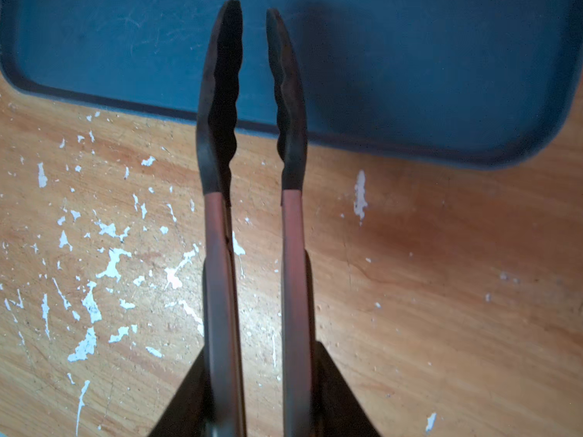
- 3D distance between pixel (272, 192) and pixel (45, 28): 22.1 centimetres
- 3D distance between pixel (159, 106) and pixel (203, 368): 17.1 centimetres
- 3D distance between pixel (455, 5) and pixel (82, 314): 32.9 centimetres
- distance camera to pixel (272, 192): 17.7 centimetres
